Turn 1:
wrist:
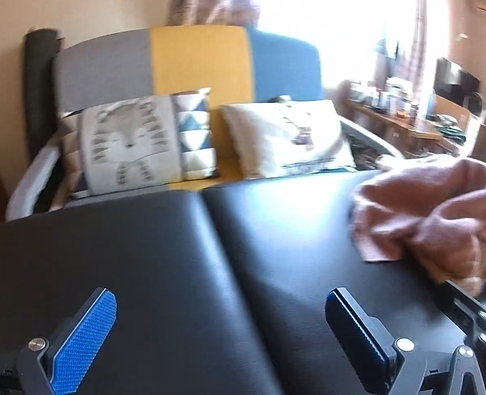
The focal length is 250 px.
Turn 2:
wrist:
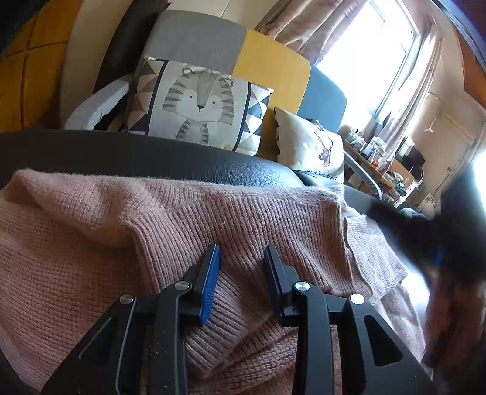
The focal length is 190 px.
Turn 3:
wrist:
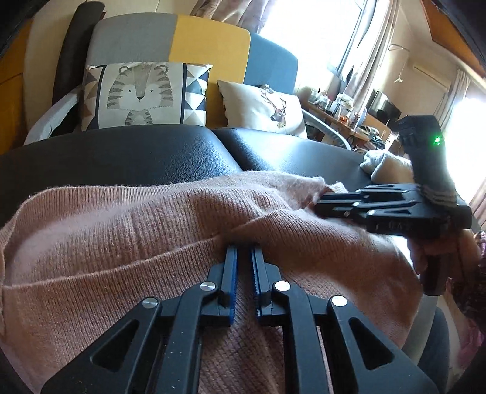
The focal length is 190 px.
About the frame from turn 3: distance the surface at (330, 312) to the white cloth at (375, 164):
57 centimetres
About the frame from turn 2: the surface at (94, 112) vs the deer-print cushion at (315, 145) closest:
The surface at (94, 112)
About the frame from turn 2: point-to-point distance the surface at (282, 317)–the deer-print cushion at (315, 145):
87 centimetres
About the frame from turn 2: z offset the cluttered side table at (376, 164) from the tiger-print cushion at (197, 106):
64 centimetres
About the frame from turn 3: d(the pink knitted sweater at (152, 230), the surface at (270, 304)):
8 centimetres
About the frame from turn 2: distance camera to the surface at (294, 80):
74 centimetres
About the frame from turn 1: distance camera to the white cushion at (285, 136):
88 centimetres
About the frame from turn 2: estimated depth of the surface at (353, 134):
132 centimetres
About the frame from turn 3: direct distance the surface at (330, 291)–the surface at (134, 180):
23 centimetres
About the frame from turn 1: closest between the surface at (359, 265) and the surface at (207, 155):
The surface at (359, 265)
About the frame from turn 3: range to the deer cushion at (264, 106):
78 centimetres
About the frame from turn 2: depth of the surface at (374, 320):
5 centimetres
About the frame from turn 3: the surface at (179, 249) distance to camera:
11 centimetres
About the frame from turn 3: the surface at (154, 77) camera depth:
53 centimetres
